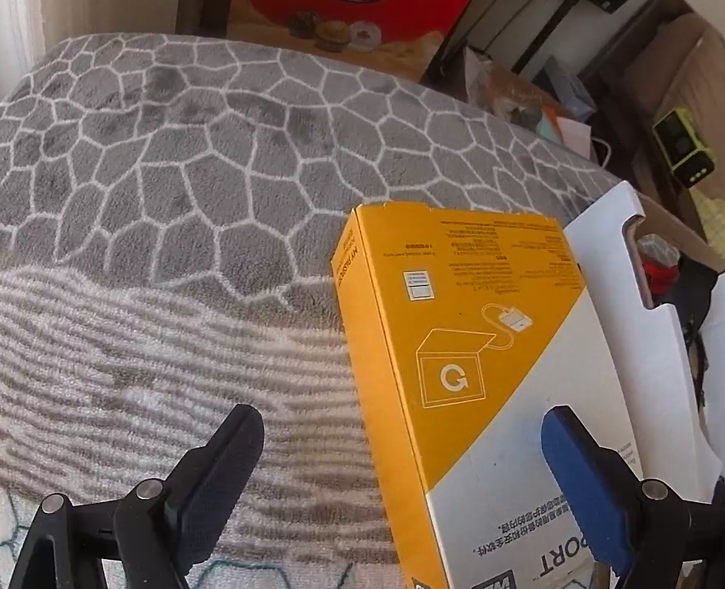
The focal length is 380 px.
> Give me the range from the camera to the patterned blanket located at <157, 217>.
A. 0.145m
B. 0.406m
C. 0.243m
A. 0.145m
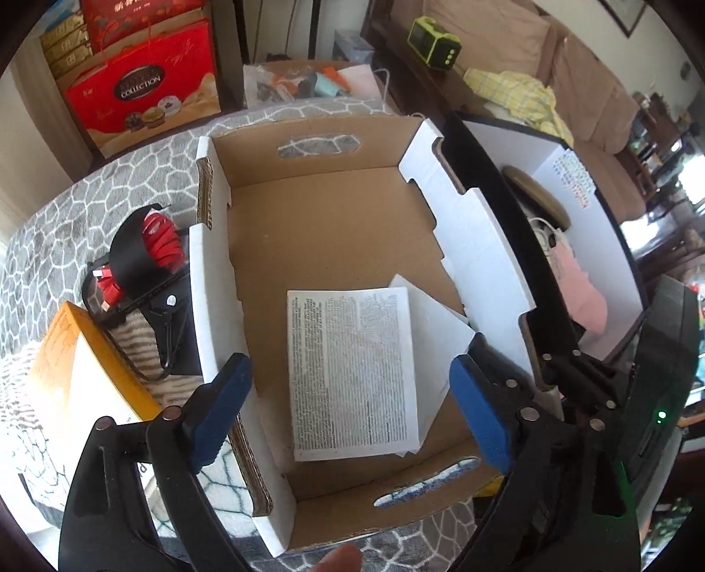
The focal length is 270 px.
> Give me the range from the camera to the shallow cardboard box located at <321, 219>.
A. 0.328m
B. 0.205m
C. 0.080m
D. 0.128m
B. 0.205m
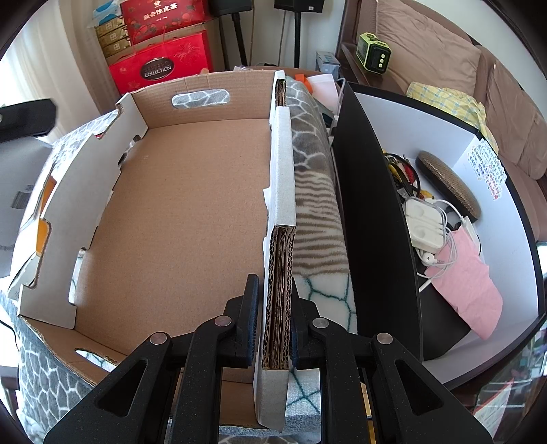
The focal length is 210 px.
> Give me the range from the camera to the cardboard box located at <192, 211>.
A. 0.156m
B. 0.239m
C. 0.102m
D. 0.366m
A. 0.156m
